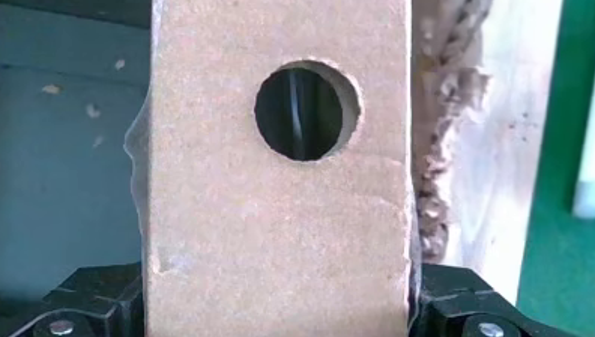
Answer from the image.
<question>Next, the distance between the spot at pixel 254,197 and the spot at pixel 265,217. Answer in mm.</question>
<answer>4 millimetres</answer>
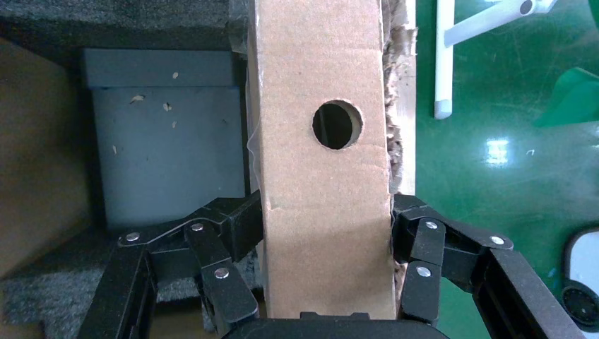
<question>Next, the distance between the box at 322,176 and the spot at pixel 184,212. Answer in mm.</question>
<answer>316 millimetres</answer>
